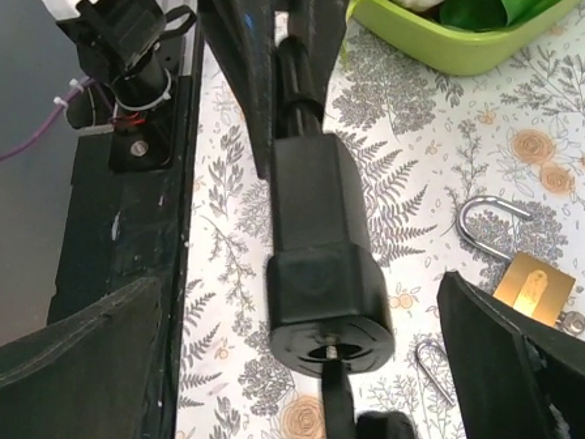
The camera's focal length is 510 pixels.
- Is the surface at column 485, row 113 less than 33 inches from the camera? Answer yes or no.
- Yes
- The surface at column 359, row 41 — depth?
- About 22.8 inches
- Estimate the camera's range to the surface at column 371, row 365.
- About 5.3 inches
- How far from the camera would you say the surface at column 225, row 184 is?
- About 20.4 inches
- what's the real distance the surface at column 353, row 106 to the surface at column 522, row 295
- About 10.0 inches
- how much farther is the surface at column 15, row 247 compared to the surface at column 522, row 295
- About 4.8 inches
